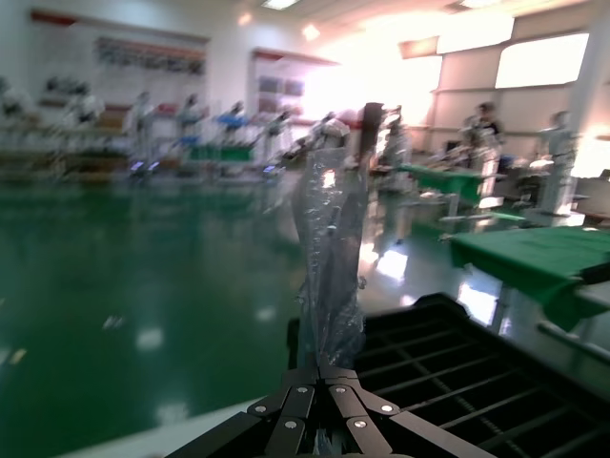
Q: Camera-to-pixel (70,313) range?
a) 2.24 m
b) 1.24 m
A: a) 2.24 m
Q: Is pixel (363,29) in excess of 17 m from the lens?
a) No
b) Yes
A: a) No
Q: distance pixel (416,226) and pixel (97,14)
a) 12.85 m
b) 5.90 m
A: b) 5.90 m
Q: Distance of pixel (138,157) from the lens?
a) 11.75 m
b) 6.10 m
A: b) 6.10 m
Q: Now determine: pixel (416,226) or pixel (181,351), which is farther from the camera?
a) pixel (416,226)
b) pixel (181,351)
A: a) pixel (416,226)
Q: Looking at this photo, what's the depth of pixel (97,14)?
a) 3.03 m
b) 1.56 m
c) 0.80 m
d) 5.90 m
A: d) 5.90 m
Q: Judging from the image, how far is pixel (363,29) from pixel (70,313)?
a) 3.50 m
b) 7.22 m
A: b) 7.22 m
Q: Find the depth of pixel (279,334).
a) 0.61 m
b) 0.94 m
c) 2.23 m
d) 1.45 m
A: c) 2.23 m
